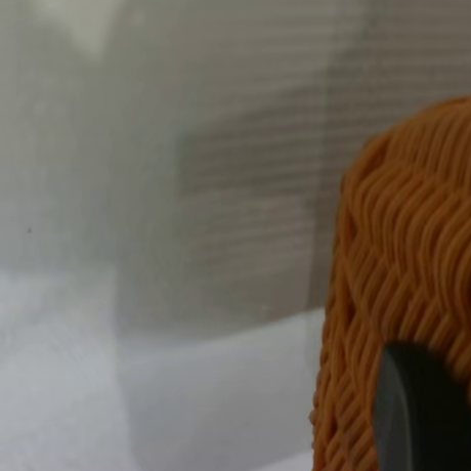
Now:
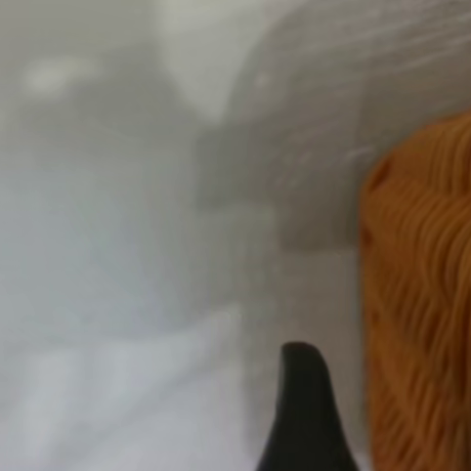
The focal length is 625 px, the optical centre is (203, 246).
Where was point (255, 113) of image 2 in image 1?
[202, 84]
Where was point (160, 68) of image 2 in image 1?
[134, 28]
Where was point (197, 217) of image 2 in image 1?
[140, 161]
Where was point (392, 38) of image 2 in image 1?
[316, 50]
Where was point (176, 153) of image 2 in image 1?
[134, 102]
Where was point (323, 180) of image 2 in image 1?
[246, 153]
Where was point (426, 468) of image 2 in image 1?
on the gripper
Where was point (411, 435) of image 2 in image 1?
on the gripper
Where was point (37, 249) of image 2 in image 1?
[1, 158]
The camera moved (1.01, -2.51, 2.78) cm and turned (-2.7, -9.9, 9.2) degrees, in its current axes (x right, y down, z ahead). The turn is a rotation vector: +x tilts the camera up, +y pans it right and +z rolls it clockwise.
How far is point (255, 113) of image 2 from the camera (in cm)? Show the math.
Match in image 1: (202, 84)
Lens distortion: small
Without the rotation = (202, 84) rotated by (2.7, 9.9, -9.2) degrees = (282, 44)
Shift in y = 44 - 113 = -69 px
Pixels from centre = 44 - 246 = -202 px
Depth = (focal length * move down - pixels from centre * move ahead) / shift = (625 * (-2.51) - (-202) * 2.78) / (-69) = (-1568.75 - (-561.56)) / (-69) = -1007.19 / (-69) = 14.6 cm
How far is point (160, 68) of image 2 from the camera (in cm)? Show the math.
Match in image 1: (134, 28)
Lens distortion: small
Without the rotation = (134, 28) rotated by (2.7, 9.9, -9.2) degrees = (205, 2)
Shift in y = 2 - 68 = -66 px
Pixels from centre = 2 - 246 = -244 px
Depth = (focal length * move down - pixels from centre * move ahead) / shift = (625 * (-2.51) - (-244) * 2.78) / (-66) = (-1568.75 - (-678.32)) / (-66) = -890.43 / (-66) = 13.5 cm
